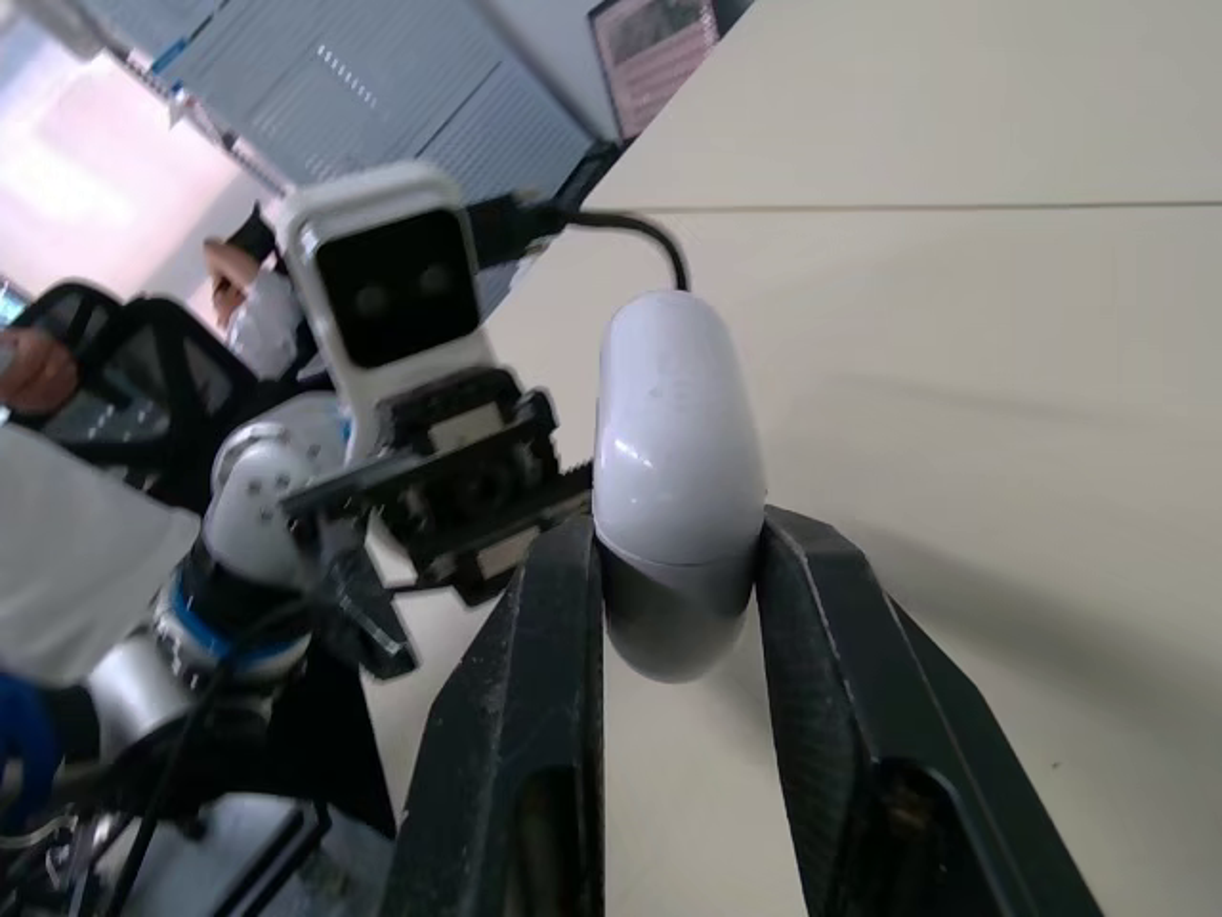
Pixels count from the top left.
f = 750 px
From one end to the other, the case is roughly 55 mm.
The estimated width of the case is 20 mm.
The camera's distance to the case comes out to 83 mm.
